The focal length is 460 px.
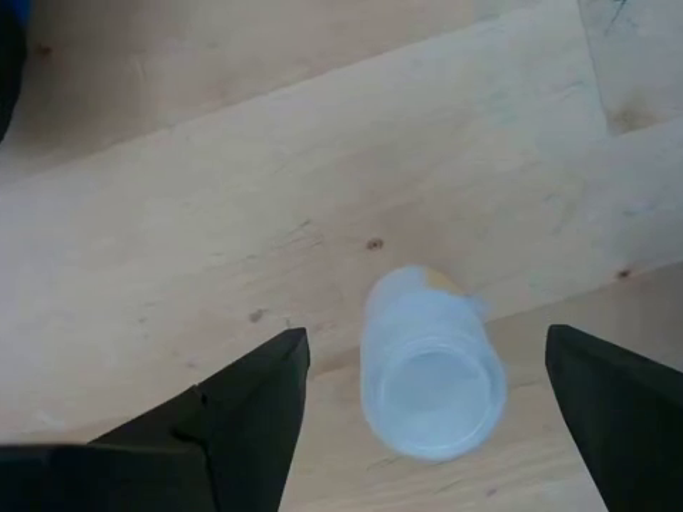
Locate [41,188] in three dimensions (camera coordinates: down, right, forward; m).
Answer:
(-0.022, -0.098, 0.160)

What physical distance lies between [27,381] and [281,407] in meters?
0.134

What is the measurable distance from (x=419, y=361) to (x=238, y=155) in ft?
0.307

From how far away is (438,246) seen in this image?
0.153 metres

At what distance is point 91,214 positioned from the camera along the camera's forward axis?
0.161m

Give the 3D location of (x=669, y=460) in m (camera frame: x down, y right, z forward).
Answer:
(0.030, 0.048, 0.062)

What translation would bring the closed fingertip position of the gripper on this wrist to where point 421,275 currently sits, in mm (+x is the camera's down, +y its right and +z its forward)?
(-14, 5, 40)

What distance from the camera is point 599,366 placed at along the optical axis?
0.258 feet

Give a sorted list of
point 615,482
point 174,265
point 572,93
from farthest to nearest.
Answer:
point 174,265 > point 572,93 > point 615,482

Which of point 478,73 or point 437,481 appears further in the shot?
point 437,481

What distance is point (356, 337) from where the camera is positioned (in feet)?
0.526

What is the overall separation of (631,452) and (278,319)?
0.377 feet

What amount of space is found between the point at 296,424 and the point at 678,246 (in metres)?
0.138

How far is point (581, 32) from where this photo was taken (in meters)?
0.137

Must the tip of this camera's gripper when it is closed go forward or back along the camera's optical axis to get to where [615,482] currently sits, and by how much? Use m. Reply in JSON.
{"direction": "back", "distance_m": 0.032}

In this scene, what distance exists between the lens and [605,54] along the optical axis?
0.137 m

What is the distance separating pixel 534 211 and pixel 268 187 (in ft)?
0.289

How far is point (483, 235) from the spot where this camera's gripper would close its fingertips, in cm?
5.7

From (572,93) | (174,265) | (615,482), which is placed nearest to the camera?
(615,482)

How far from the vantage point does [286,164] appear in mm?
152

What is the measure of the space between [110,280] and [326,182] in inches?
3.21

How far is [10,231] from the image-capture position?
0.538 feet

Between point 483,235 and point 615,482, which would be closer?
point 615,482

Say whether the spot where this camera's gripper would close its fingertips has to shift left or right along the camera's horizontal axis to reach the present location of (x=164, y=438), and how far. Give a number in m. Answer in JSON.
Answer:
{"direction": "left", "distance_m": 0.043}

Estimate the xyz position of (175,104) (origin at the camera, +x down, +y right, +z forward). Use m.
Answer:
(-0.048, -0.052, 0.152)

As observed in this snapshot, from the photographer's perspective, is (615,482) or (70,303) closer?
(615,482)

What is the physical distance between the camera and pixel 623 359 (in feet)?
0.258
